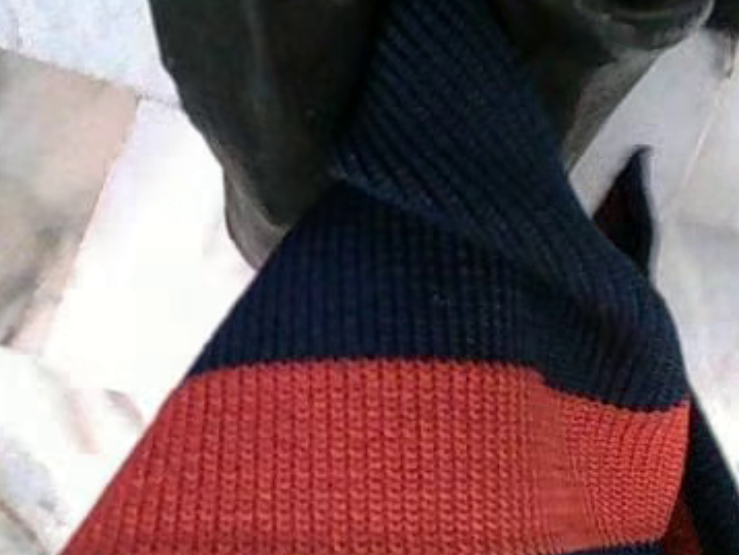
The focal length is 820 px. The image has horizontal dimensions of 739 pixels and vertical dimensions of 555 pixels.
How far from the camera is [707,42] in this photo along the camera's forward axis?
66.8 centimetres

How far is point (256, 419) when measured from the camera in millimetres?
62

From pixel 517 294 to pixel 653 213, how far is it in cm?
68.0

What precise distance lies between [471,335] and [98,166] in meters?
0.81

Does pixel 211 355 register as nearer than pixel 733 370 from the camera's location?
Yes

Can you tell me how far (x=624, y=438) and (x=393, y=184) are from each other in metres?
0.03

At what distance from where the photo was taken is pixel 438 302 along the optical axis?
0.208ft

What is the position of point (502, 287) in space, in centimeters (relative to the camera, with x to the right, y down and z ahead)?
(1.0, 0.1, 6.5)

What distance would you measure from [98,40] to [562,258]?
0.80m

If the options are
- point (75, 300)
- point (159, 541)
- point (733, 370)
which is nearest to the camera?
point (159, 541)

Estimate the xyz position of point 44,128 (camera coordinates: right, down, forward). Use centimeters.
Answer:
(-32.3, -14.7, 81.5)

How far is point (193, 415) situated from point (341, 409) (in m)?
0.01

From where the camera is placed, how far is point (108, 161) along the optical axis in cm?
81.0

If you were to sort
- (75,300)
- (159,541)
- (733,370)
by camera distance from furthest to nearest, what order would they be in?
1. (75,300)
2. (733,370)
3. (159,541)

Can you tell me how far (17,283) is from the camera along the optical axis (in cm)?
85.8

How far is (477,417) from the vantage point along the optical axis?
2.48 inches

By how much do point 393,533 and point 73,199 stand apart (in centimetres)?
82.8

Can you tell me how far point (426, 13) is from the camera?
6.1 centimetres

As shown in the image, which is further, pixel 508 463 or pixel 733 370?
pixel 733 370

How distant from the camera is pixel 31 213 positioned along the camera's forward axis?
83.7 cm

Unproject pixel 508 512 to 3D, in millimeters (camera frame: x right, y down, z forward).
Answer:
(11, 18, 62)

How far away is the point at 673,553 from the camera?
0.09 meters

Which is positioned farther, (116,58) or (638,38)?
(116,58)
